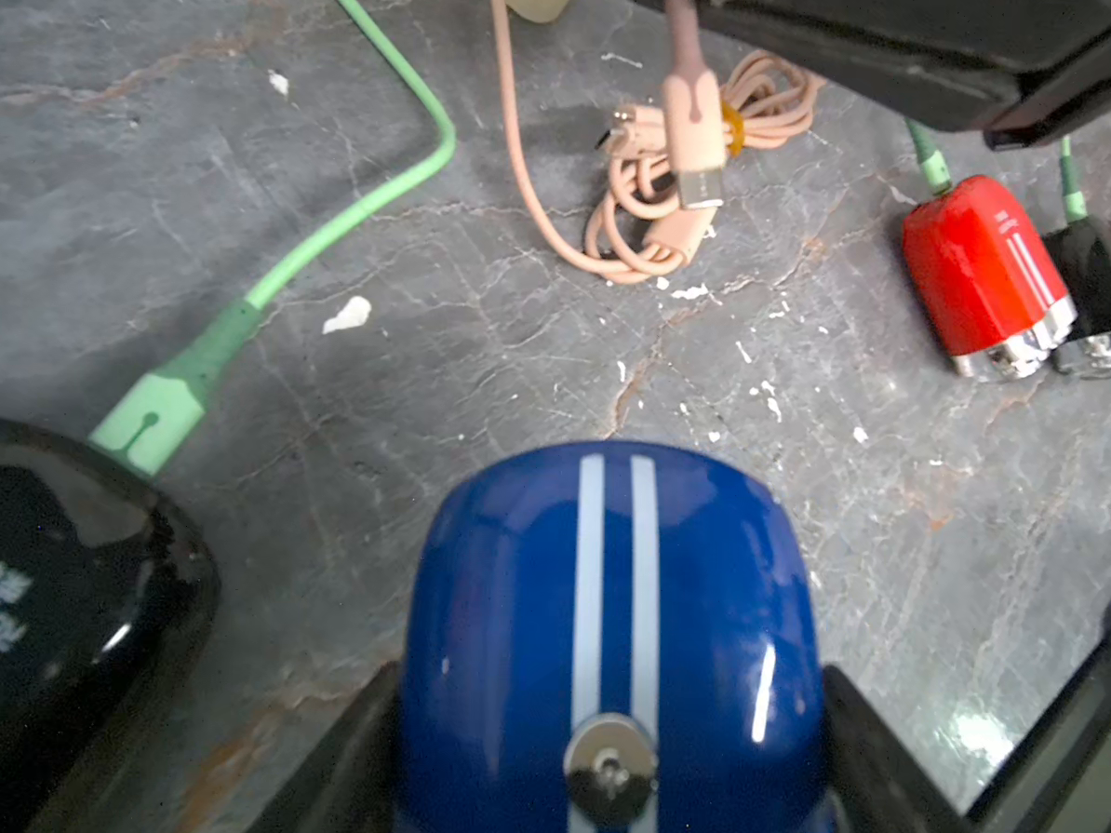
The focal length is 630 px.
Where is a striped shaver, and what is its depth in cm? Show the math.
Pixel: (608, 637)
Opposite edges: (405, 662), (819, 662)
Size in pixels = 819 - 405 = 414 px
Physical size ~ 5.2 cm
Distance = focal length * physical size / size in pixels = 630 * 5.2 / 414 = 7.9 cm
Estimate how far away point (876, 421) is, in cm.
22.1
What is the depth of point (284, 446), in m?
0.130
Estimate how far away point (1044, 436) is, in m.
0.272
